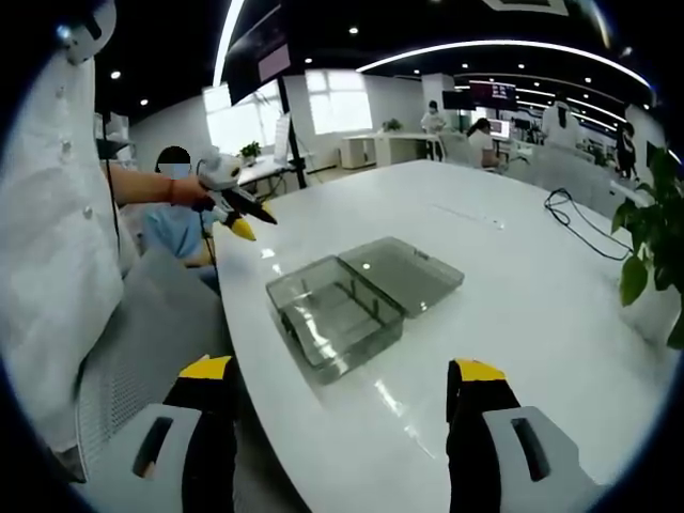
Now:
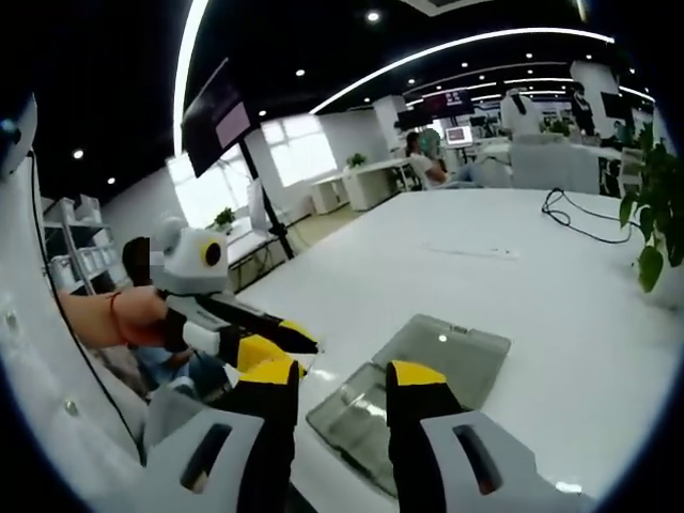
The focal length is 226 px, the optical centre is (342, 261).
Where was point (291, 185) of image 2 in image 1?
[322, 134]
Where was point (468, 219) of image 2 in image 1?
[471, 191]
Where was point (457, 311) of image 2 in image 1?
[428, 248]
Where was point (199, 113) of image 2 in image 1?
[244, 50]
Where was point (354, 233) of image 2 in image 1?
[365, 179]
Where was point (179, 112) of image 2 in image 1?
[224, 47]
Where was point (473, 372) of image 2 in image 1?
[421, 288]
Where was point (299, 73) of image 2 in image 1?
[353, 31]
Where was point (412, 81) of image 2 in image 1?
[465, 66]
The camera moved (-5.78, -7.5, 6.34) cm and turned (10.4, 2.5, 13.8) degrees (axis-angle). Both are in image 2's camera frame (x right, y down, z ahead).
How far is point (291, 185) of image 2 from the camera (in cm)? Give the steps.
In image 1: (322, 134)
Lens distortion: too large to triangulate
Depth by eye: about 500.2 cm
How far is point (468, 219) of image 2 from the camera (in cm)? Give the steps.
In image 1: (471, 191)
Lens distortion: too large to triangulate
Depth by eye: about 66.1 cm
